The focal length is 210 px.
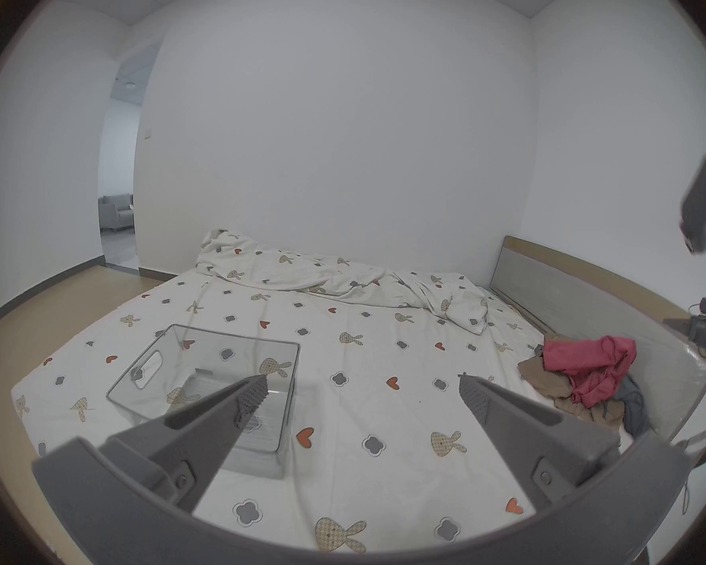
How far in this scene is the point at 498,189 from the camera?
1.157 meters

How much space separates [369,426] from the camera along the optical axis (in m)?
0.395

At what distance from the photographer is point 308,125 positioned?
1039 mm

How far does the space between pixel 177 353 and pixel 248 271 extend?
0.659 metres

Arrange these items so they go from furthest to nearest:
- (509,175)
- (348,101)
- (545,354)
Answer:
1. (509,175)
2. (348,101)
3. (545,354)

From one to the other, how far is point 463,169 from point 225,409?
1.508m

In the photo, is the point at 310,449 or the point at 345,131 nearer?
the point at 310,449

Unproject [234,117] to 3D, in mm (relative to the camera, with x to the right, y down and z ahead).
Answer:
(-782, -1060, 1000)

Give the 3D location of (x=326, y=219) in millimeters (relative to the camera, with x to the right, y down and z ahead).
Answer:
(-167, -389, 1237)

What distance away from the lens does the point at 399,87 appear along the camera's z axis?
0.931 m

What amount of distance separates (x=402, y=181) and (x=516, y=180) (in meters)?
0.876

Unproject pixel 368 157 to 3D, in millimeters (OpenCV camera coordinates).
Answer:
(87, -743, 1108)

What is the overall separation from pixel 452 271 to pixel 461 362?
879 millimetres

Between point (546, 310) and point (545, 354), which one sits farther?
point (546, 310)

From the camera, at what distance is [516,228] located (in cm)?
125.7

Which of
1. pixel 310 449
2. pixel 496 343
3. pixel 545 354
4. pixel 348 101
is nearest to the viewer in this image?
pixel 310 449

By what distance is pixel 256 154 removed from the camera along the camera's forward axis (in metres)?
1.102

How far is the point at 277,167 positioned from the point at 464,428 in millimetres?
1487

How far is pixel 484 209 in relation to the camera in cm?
120.9

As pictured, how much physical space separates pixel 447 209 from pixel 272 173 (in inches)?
44.80

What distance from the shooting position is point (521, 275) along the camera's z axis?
42.81 inches

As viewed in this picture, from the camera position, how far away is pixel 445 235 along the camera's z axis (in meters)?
1.267

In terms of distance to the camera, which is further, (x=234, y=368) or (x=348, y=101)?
(x=348, y=101)
